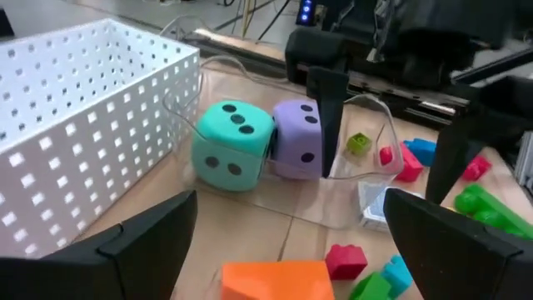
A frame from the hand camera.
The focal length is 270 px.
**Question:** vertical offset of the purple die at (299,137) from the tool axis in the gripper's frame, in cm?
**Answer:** Go 4 centimetres down.

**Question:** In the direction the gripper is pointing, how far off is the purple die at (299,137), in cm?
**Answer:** The purple die at (299,137) is 21 centimetres ahead.

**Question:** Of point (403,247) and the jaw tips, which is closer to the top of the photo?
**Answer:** The jaw tips are closer to the top edge than point (403,247).

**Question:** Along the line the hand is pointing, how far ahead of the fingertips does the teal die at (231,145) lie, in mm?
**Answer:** Looks like 177 millimetres.

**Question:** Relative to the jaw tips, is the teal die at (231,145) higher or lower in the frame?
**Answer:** The teal die at (231,145) is higher in the frame.

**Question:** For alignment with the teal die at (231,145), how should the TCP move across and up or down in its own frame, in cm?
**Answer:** You'd move 5 centimetres left and 4 centimetres down.

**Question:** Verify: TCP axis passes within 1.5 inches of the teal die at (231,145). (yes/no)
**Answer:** No

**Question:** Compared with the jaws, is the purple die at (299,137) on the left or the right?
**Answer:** Right.

